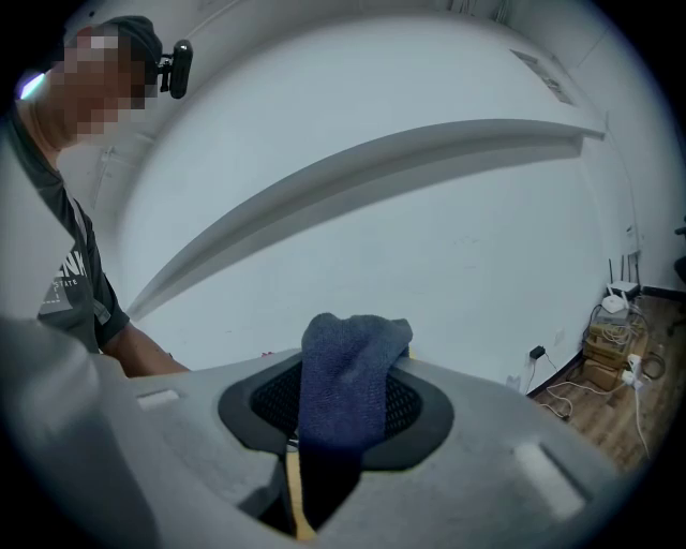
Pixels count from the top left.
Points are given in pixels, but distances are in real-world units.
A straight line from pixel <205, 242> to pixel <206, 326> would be 53.1cm long.
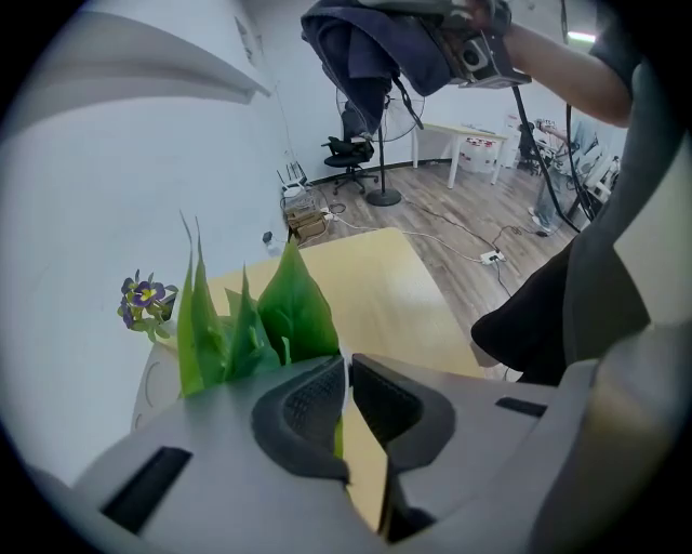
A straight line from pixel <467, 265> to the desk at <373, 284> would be 120.2cm long.
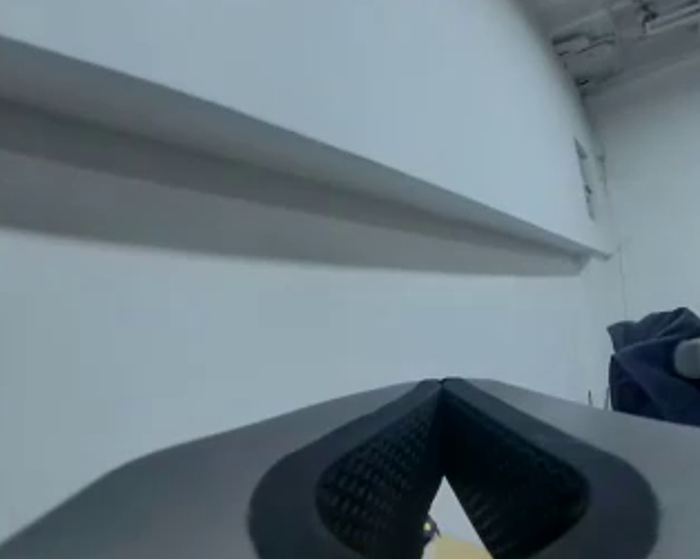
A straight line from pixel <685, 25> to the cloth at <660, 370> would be 306.4cm long.
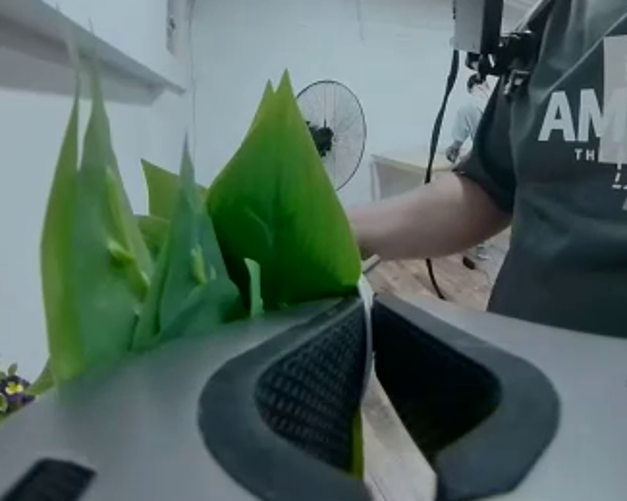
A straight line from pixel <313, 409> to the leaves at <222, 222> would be 7.1cm long.
